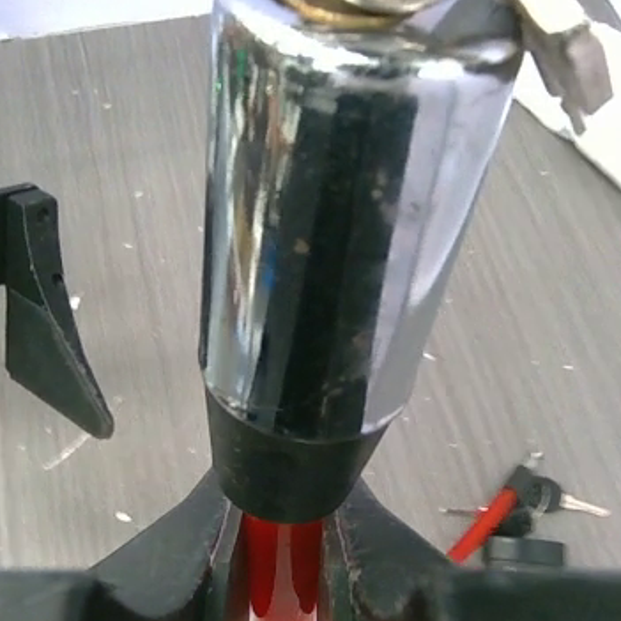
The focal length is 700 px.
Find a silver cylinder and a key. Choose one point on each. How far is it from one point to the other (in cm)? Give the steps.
Silver cylinder: at (352, 138), depth ≈ 5.2 cm
Key: at (561, 41), depth ≈ 5.0 cm
Difference across the image ≈ 1.7 cm
Depth difference = 5.2 − 5.0 = 0.2 cm
Total distance = √(difference across the image² + depth difference²) = √(1.7² + 0.2²) = 1.7 cm
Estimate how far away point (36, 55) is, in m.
0.698
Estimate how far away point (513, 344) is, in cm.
58.4
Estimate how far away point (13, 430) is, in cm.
53.9
